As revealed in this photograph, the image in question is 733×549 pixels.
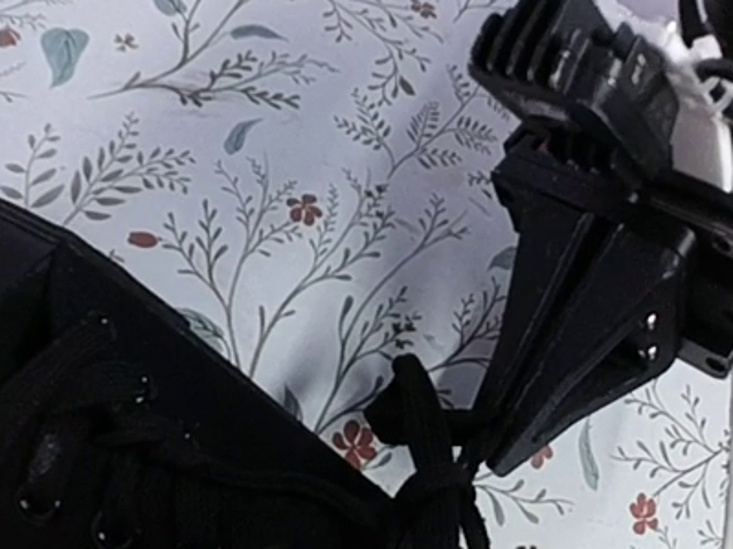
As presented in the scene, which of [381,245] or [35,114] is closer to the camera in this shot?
[35,114]

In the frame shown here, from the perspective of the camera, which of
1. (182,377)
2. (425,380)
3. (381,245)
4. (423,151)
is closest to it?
(182,377)

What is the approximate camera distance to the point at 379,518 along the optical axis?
0.125 m

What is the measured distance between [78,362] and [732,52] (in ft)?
0.699

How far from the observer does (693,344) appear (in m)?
0.185

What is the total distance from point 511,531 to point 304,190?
0.476 ft

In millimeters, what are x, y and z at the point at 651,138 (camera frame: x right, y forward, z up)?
(63, 128, 31)

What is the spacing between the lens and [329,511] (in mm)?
124

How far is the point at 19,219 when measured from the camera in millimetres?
139

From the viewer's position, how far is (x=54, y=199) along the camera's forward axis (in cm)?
18.6

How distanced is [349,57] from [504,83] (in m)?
0.181

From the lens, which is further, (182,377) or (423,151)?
(423,151)

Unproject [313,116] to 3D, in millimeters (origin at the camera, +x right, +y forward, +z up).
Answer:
(-23, 256, 66)

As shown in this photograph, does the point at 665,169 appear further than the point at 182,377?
Yes

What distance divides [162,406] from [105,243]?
0.244 ft

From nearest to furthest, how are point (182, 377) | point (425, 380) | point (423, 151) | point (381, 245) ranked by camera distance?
point (182, 377) < point (425, 380) < point (381, 245) < point (423, 151)

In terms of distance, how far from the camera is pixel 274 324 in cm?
20.2

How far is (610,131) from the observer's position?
0.378 ft

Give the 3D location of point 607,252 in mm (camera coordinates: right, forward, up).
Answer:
(67, 166, 6)

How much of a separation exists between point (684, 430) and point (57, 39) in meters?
0.324

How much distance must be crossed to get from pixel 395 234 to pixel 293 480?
136 mm

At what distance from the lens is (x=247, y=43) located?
10.27 inches

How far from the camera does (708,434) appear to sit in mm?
273
